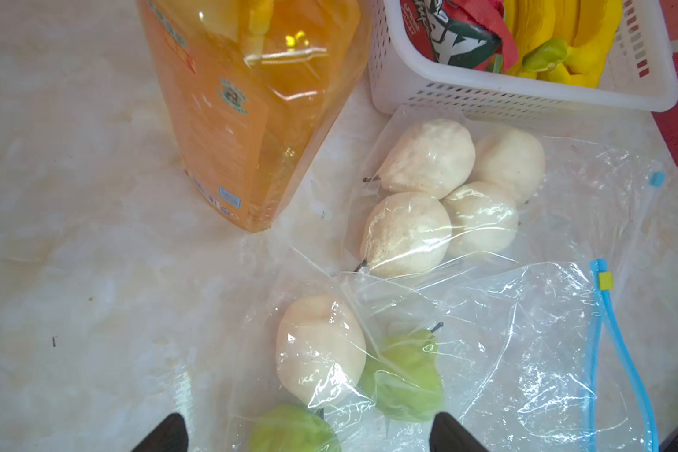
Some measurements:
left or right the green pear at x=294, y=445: left
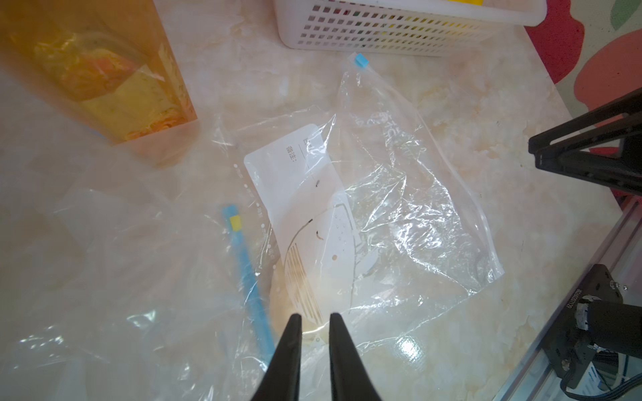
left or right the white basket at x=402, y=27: right
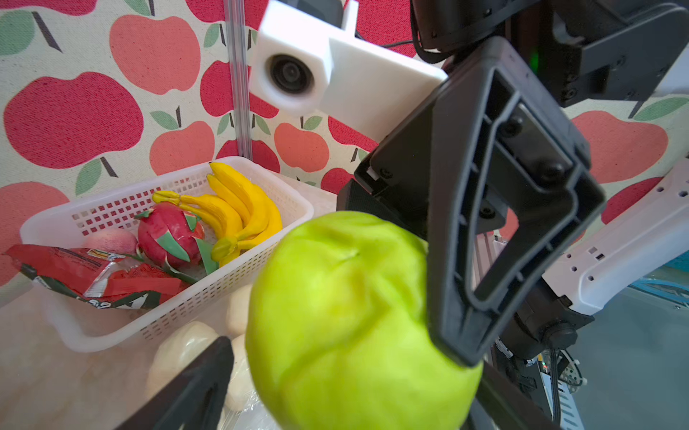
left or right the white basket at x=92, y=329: left
